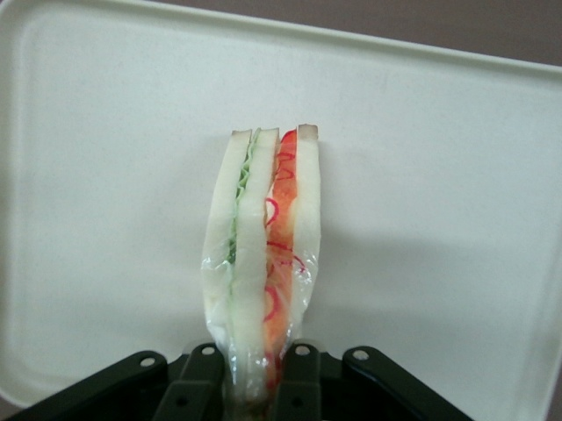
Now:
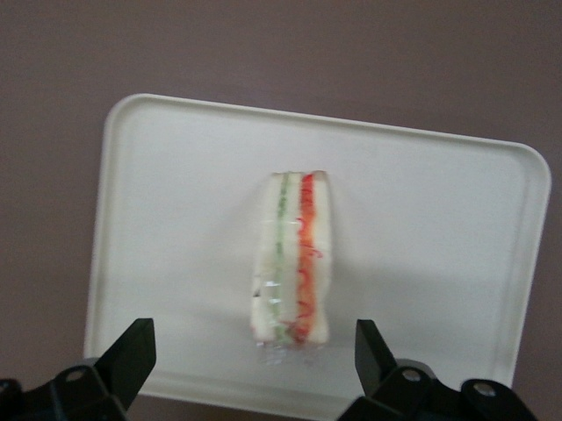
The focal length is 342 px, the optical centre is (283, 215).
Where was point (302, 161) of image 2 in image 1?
[281, 96]
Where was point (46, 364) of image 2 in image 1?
out of view
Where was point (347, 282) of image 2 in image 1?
[340, 264]
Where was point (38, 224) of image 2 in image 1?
out of view
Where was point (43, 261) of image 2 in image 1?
out of view
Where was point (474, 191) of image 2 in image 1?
[517, 141]
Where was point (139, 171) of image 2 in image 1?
[47, 107]
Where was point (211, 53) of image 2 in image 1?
out of view
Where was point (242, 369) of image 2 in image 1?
hidden
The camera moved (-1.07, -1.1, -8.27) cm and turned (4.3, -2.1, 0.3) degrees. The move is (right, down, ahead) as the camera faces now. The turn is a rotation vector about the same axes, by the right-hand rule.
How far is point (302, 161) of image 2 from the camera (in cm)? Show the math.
Match in image 1: (281, 96)
Lens distortion: small
With the camera's turn undone = (281, 96) rotated by (-4.3, 2.1, -0.3) degrees = (293, 124)
Disparity in y = 124 - 161 = -37 px
Pixels from centre = 124 - 215 = -91 px
Depth = (focal length × move down - pixels from centre × move ahead) / disparity = (342 × (-1.1) - (-91) × (-8.27)) / (-37) = (-376.2 - 752.57) / (-37) = -1128.77 / (-37) = 30.5 cm
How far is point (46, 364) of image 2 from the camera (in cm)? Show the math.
Match in image 1: out of view, so can't triangulate
Depth ≈ 32.1 cm
